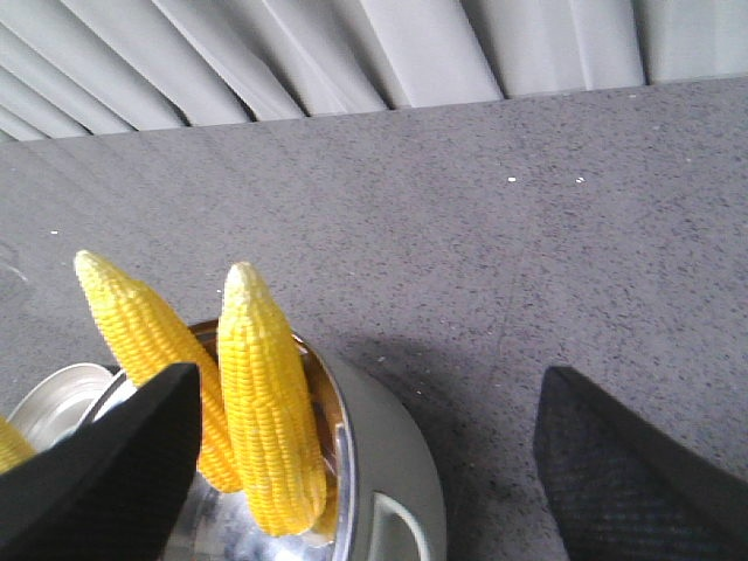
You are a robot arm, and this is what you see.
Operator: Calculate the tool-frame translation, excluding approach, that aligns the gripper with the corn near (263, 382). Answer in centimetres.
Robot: Shift 5 centimetres to the left and 9 centimetres down.
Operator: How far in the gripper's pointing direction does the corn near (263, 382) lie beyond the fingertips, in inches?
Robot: It's 6 inches.
